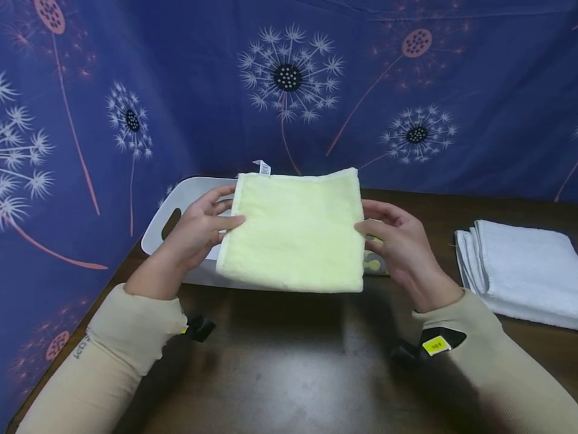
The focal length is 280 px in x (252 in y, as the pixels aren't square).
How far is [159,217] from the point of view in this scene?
1.558 ft

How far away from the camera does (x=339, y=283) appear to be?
0.319 metres

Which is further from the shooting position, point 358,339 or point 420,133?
point 420,133

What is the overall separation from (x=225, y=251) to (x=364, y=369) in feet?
0.926

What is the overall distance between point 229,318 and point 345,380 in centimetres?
20.5

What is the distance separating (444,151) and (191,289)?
0.585 m

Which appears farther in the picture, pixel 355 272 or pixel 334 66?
pixel 334 66

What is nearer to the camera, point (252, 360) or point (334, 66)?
point (252, 360)

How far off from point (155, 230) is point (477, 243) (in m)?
0.586

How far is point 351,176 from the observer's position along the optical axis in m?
0.390

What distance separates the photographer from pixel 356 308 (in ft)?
1.525

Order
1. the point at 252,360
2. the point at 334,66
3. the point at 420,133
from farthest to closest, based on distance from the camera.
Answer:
the point at 420,133
the point at 334,66
the point at 252,360

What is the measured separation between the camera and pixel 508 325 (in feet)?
1.513

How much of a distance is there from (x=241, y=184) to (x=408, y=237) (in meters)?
0.221

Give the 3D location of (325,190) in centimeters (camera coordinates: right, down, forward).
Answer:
(5.0, -4.0, 38.2)

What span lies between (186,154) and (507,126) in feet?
2.159

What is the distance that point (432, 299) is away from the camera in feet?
0.938

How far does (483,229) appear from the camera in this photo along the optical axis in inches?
21.50

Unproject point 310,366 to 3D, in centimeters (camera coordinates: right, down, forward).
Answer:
(3.2, 24.1, 40.6)

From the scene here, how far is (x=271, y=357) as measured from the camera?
0.416 m

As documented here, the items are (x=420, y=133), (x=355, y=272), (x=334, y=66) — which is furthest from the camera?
(x=420, y=133)

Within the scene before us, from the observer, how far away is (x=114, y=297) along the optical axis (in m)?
0.288

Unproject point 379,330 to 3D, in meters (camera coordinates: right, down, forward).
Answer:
(0.143, 0.198, 0.433)
